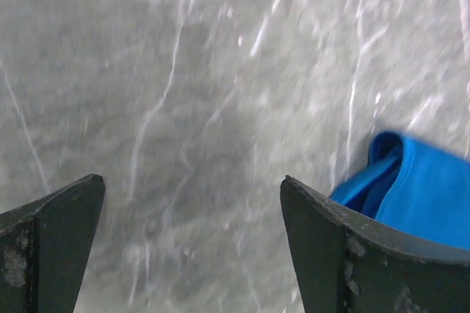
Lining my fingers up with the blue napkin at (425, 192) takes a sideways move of 150 mm to the right.
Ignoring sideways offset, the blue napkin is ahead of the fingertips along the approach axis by 24 mm.
